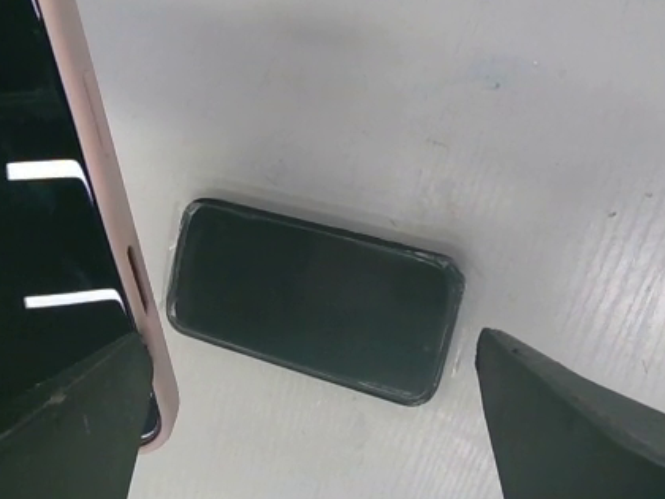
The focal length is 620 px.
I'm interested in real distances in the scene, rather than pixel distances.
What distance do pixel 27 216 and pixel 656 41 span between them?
0.259 meters

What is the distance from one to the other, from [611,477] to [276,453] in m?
0.272

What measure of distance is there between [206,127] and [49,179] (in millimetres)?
214

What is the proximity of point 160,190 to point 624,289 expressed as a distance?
241 millimetres

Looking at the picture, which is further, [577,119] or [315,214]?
[315,214]

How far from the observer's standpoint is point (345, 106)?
1.017ft

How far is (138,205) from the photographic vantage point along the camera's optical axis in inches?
13.72

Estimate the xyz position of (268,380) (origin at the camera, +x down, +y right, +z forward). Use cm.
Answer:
(7.1, -3.5, 33.1)

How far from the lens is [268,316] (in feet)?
1.043

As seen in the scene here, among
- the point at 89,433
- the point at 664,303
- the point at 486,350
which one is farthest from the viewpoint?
the point at 664,303

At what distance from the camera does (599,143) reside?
10.90 inches

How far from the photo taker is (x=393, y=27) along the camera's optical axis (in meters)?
0.301

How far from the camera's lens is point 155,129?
1.123 ft

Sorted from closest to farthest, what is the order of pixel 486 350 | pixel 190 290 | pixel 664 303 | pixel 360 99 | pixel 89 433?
pixel 89 433
pixel 486 350
pixel 664 303
pixel 360 99
pixel 190 290

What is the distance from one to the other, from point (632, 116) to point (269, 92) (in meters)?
0.172

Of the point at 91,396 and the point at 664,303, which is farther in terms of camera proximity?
the point at 664,303

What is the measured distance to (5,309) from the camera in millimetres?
138

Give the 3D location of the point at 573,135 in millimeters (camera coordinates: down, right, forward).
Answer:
(-51, 108, 280)

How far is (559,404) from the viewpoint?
98 millimetres

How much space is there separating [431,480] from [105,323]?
21.7 cm

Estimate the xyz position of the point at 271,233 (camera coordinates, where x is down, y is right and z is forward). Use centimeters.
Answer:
(-0.8, -3.1, 31.5)

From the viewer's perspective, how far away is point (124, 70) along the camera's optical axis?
0.346 m

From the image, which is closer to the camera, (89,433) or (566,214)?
(89,433)
